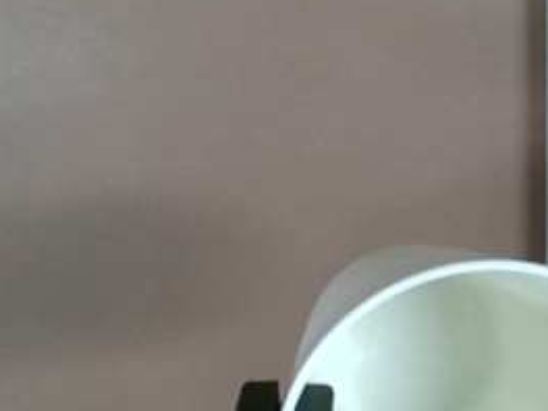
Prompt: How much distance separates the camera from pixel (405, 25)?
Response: approximately 14.4 inches

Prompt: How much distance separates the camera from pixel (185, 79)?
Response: approximately 14.8 inches

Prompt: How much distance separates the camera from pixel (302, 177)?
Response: approximately 15.0 inches

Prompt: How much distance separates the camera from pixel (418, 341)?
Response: approximately 9.2 inches

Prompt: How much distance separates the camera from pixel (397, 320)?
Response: approximately 9.2 inches

